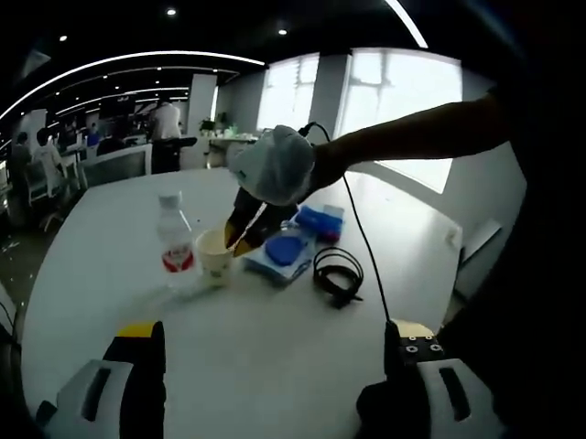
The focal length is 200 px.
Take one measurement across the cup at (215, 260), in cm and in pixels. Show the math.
Actual size ≈ 10.2 cm
Edges: (209, 229), (220, 286)
Size in pixels = √((220 - 209)² + (286 - 229)²) = 58 px
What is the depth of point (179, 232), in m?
0.235
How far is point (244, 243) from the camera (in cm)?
28.8
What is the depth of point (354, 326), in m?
0.292
